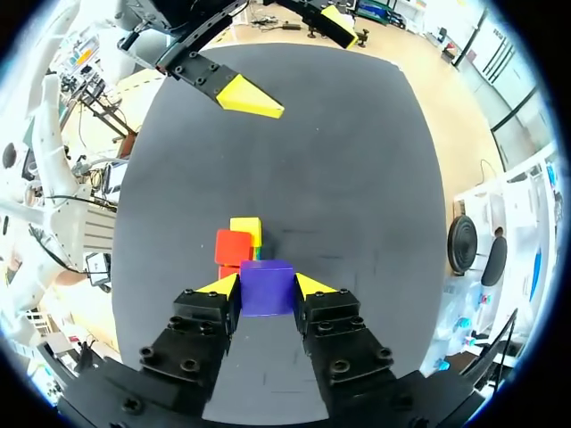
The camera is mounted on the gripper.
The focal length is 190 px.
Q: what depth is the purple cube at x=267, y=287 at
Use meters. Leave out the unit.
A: 0.09
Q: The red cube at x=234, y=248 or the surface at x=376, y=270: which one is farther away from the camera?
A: surface at x=376, y=270
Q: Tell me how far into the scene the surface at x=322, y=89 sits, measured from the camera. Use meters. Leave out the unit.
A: 0.33
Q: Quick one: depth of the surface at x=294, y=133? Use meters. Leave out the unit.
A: 0.31
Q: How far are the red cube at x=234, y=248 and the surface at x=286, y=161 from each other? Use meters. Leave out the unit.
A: 0.19
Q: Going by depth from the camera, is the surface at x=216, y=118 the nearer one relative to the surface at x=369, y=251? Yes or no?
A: No
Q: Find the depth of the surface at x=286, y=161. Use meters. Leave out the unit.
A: 0.30
